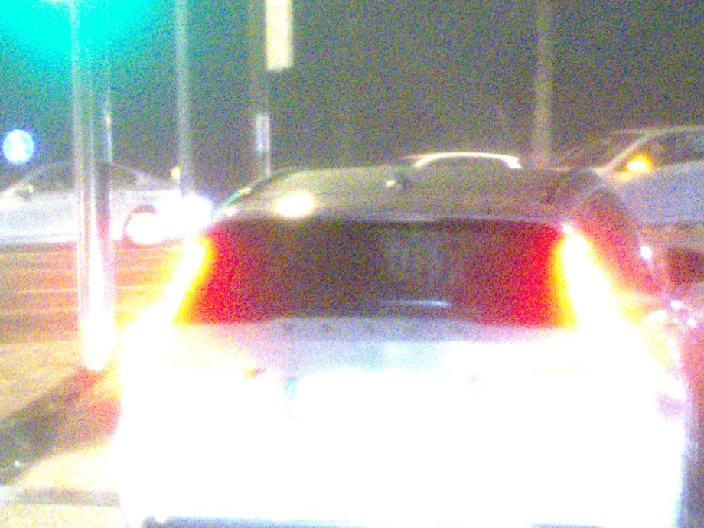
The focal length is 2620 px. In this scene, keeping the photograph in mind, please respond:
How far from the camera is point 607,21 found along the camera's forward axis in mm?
53749

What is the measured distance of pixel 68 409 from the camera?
13791 mm

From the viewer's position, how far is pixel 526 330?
7.68m

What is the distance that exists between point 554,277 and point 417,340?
507mm

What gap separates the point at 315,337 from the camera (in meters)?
7.78

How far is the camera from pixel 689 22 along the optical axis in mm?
65016

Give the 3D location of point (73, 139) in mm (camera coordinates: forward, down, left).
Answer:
(51324, -2415, 5458)

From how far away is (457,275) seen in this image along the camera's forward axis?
7690 millimetres

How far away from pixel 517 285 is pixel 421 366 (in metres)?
0.41

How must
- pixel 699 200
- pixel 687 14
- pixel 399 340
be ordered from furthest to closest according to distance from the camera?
pixel 687 14
pixel 699 200
pixel 399 340

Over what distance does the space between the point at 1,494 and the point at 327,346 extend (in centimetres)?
410

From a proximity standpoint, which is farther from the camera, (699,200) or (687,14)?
(687,14)

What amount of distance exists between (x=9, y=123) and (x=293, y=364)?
1735 inches

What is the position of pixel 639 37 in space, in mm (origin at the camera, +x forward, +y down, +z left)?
(53906, -4610, -5913)

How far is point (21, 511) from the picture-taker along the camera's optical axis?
10.9 metres

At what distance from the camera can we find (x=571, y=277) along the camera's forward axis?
308 inches

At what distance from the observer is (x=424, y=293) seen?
7.75 m

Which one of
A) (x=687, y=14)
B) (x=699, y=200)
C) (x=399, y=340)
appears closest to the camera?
(x=399, y=340)

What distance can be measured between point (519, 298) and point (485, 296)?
0.25m

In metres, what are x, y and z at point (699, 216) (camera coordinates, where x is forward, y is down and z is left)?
(37.48, -0.67, -4.95)

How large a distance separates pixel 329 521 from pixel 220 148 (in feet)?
79.2

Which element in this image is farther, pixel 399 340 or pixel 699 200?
pixel 699 200
